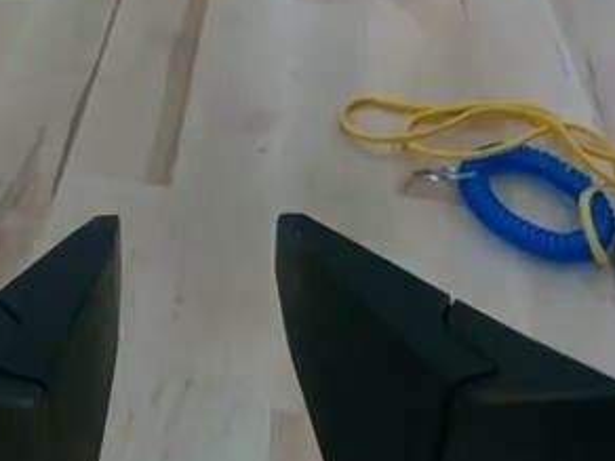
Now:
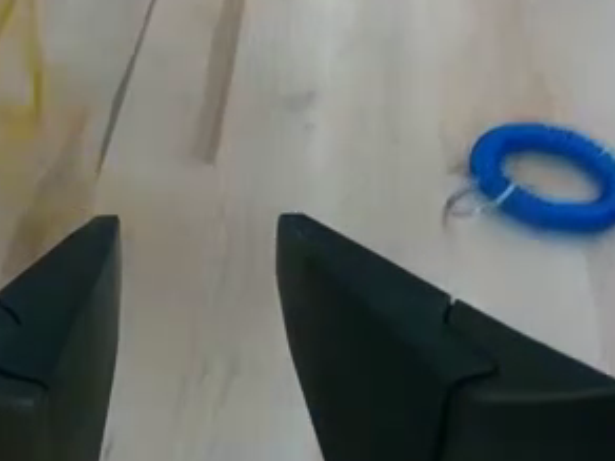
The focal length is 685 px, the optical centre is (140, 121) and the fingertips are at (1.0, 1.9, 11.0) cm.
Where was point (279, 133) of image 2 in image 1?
[234, 155]
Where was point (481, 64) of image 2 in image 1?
[430, 86]
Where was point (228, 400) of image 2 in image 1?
[181, 415]
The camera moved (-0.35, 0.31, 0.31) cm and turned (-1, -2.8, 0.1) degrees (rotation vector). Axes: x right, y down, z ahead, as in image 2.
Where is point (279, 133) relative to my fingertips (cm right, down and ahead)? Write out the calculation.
Match in image 1: (234, 155)
Lens distortion: small, but the point shifts too little to triangulate reliably
Depth ~ 27.8 cm
Right of the camera = (x - centre x) * depth / focal length = (279 - 140) * 27.8 / 685 = 5.6 cm
Down from the camera = (y - centre y) * depth / focal length = (133 - 121) * 27.8 / 685 = 0.5 cm
Offset = (right, down, depth) - fingertips = (5.6, 0.5, 27.8) - (1.0, 1.9, 11.0) = (4.6, -1.4, 16.8) cm
Between the fingers? no
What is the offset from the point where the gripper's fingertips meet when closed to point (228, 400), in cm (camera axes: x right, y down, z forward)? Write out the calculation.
Match in image 1: (181, 415)
Lens distortion: small
Without the rotation = (181, 415) rotated by (1, 2.8, -0.1) degrees = (215, 402)
Parallax in x = 215 - 228 = -13 px
Pixels from centre = 215 - 140 = 75 px
Depth = (focal length * move right - pixels from centre * move ahead) / parallax = (685 * (-0.35) - 75 * 0.31) / (-13) = (-239.75 - 23.25) / (-13) = -263 / (-13) = 20.2 cm
Right of the camera = (x - centre x) * depth / focal length = (228 - 140) * 20.2 / 685 = 2.6 cm
Down from the camera = (y - centre y) * depth / focal length = (400 - 121) * 20.2 / 685 = 8.2 cm
Offset = (right, down, depth) - fingertips = (2.6, 8.2, 20.2) - (1.0, 1.9, 11.0) = (1.6, 6.3, 9.2) cm
Between the fingers? no
